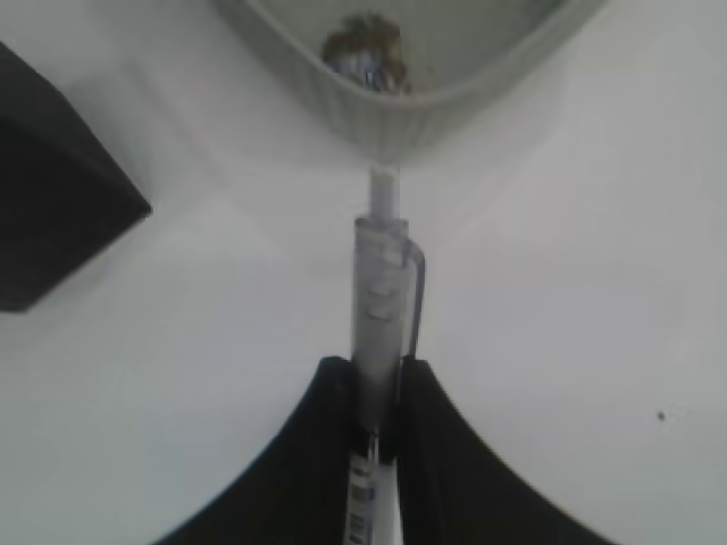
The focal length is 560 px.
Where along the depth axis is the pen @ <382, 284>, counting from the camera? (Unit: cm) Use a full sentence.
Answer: The pen @ <382, 284> is at a depth of 10.6 cm.
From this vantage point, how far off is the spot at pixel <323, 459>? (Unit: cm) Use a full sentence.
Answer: From the lens, the spot at pixel <323, 459> is about 8.1 cm away.
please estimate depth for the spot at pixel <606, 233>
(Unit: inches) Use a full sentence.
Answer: In camera coordinates, the spot at pixel <606, 233> has a depth of 9.7 in.
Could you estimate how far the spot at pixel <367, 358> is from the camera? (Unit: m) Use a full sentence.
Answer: In this image, the depth of the spot at pixel <367, 358> is roughly 0.110 m.
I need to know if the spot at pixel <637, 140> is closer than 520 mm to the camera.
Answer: yep
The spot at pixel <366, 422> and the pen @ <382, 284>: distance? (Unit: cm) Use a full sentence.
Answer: The direct distance between the spot at pixel <366, 422> and the pen @ <382, 284> works out to 3.0 cm.
